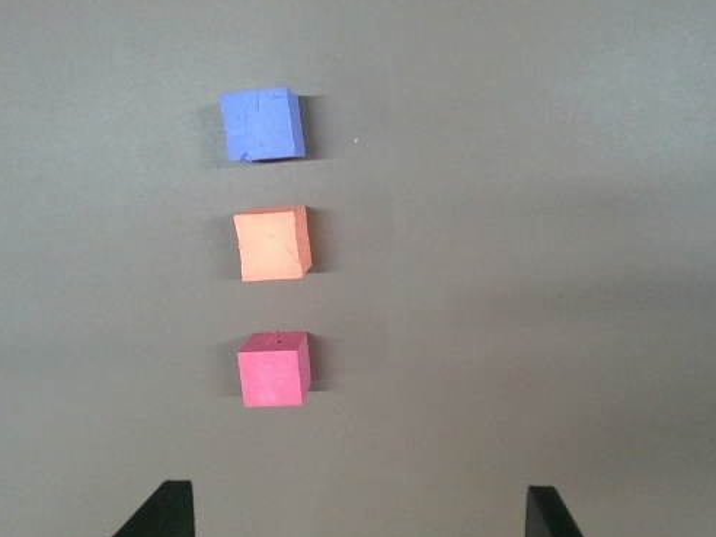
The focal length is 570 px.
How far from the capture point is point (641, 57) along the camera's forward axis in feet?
1.755

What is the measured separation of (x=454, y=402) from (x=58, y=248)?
1.487 feet

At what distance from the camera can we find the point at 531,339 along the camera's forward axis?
59.5 centimetres

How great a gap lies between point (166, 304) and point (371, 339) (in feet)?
0.732

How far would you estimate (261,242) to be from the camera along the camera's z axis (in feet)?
1.751

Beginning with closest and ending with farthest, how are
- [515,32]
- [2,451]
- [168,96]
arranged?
[515,32]
[168,96]
[2,451]

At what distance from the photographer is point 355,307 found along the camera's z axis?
603 mm

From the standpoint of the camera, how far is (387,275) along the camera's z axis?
1.948ft

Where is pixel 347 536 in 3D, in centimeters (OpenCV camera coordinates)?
(-1.3, 32.1, 65.8)

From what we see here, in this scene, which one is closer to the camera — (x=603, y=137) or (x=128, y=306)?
(x=603, y=137)

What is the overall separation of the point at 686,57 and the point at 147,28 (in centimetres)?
51.6

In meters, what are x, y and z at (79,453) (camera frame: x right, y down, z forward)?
(-0.322, 0.214, 0.659)

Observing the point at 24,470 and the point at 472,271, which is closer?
the point at 472,271

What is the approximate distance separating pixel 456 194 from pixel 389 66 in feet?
0.456

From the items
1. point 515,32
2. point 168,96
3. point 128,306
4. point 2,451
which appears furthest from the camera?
point 2,451

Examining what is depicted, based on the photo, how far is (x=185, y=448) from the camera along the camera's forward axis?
64.9 cm

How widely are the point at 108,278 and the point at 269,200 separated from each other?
0.194m

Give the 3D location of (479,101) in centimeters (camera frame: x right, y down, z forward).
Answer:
(11.9, -16.3, 55.4)

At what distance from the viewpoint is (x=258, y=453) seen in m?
0.644

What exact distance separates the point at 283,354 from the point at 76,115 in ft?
1.024

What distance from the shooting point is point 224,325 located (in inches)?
24.29

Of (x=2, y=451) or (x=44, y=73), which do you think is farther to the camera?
(x=2, y=451)

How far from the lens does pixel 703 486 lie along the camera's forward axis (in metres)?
0.614
